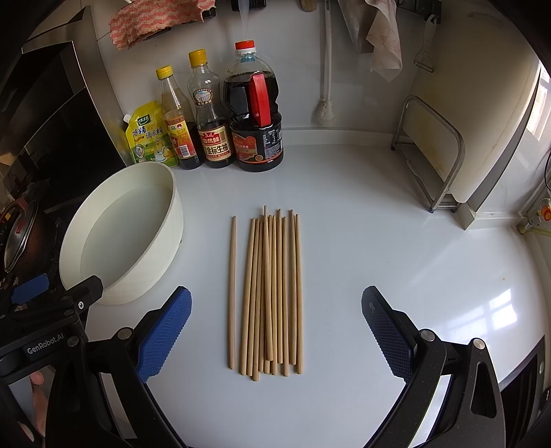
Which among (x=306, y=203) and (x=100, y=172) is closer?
(x=306, y=203)

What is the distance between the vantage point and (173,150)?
0.437 metres

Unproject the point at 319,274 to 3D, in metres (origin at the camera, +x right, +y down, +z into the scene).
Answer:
(0.060, 0.055, 0.291)

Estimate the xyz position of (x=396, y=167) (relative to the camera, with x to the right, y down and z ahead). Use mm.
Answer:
(277, -156, 415)

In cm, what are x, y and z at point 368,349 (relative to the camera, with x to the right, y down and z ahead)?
(11.8, 14.7, 22.5)

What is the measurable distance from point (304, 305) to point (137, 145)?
0.516 metres

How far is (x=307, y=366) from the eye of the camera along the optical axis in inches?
8.71

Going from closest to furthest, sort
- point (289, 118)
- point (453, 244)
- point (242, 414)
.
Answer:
point (242, 414), point (453, 244), point (289, 118)

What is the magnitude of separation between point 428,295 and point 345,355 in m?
0.161

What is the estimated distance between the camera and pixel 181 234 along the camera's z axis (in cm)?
32.6

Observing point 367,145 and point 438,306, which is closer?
point 438,306

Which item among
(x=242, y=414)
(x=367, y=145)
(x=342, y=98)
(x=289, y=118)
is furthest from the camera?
(x=367, y=145)

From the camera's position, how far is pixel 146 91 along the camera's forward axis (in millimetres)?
329

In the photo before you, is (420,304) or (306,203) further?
(306,203)

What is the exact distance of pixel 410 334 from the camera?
64mm

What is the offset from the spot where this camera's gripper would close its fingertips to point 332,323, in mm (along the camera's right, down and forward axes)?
(70, 78, 121)

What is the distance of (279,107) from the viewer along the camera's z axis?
40.6 cm

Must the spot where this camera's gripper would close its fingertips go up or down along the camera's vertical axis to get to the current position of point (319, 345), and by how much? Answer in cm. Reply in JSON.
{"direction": "down", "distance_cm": 10.2}

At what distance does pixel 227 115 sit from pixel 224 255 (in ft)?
0.888

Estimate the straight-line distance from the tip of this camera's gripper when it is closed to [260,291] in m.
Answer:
0.155

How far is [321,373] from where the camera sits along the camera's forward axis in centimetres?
21.4

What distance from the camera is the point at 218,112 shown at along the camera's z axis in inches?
13.57

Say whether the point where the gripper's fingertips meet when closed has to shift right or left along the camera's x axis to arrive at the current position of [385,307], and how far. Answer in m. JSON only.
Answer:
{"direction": "right", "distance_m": 0.047}

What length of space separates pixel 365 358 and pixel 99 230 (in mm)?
538

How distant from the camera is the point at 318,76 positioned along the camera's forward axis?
341 millimetres

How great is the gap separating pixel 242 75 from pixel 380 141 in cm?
36.2

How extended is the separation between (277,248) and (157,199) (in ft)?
0.844
